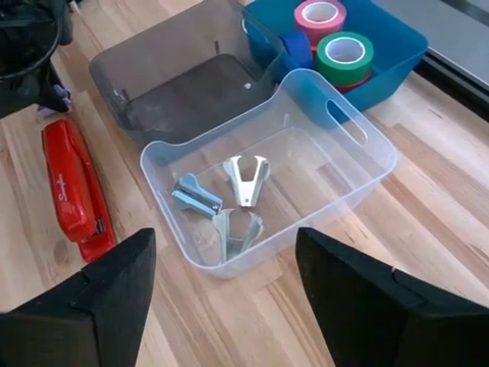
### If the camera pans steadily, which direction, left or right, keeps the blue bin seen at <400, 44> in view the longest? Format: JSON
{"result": "right"}

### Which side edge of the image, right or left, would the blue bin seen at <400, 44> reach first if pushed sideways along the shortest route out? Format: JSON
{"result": "right"}

